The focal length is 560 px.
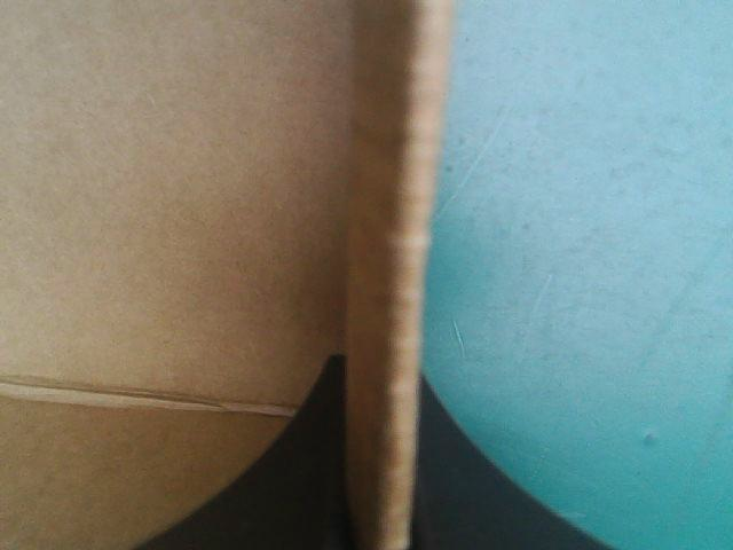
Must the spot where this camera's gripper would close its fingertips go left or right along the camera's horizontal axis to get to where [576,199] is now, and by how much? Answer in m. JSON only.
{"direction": "right", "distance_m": 0.067}

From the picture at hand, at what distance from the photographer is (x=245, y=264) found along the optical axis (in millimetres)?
186

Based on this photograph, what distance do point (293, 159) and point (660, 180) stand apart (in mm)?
117

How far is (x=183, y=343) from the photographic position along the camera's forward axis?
0.192 meters

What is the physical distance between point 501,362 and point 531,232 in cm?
4.6

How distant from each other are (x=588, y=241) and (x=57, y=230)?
0.173 m

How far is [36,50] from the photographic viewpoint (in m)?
0.174

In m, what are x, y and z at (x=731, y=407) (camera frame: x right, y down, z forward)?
(0.126, 0.055, 0.196)

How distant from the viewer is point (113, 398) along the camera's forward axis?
19.6cm

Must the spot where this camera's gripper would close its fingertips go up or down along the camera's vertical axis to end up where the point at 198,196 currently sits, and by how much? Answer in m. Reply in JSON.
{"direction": "up", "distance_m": 0.049}

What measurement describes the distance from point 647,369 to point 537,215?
6.6 centimetres

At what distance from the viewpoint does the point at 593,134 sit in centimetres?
18.1

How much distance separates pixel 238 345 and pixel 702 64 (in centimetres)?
17.2

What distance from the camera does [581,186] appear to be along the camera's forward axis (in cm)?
18.4

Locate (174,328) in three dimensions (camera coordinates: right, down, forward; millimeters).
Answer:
(-64, 27, 191)

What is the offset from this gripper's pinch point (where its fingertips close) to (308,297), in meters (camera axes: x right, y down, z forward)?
(-0.020, -0.016, 0.065)

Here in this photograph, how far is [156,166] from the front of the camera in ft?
0.591

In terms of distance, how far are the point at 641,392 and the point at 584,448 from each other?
28 mm

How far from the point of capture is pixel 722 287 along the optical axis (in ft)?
0.620

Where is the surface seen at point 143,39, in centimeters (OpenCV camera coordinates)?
(-6.7, -6.3, 17.3)

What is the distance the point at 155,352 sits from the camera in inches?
7.58

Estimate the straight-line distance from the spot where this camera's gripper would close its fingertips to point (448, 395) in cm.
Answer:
8.4
